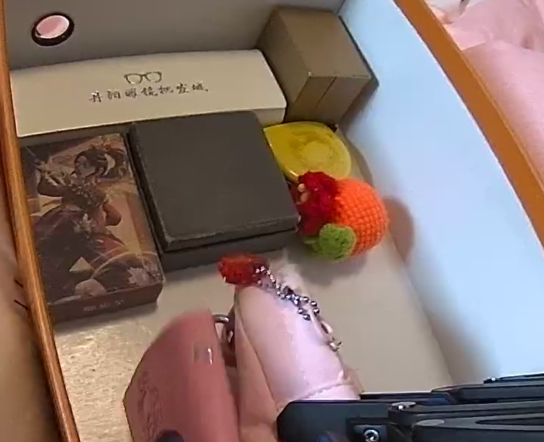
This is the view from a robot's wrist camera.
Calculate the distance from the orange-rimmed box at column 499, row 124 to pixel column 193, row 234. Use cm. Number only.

16.3

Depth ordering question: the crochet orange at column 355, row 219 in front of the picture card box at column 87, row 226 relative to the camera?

No.

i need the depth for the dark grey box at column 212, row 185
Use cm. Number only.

28.4

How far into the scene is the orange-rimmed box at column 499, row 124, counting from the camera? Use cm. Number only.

27.2

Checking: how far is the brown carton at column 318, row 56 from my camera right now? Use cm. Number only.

32.7

